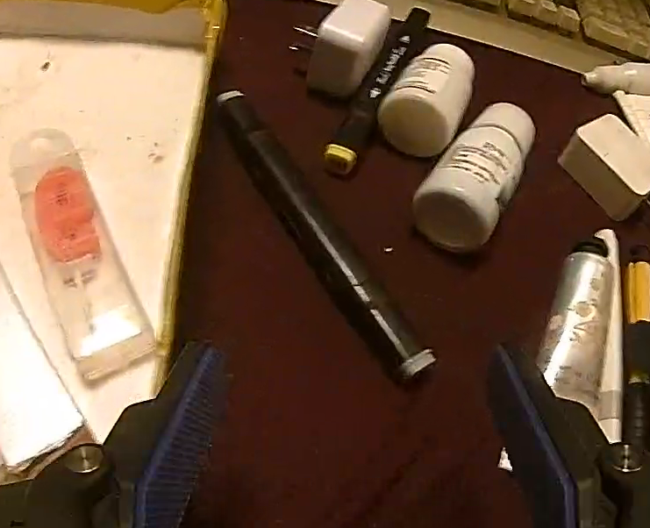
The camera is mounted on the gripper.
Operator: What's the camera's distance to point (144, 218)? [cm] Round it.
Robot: 20
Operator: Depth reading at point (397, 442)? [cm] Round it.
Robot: 17
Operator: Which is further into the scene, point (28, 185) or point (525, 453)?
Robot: point (28, 185)
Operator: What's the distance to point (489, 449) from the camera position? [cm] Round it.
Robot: 17
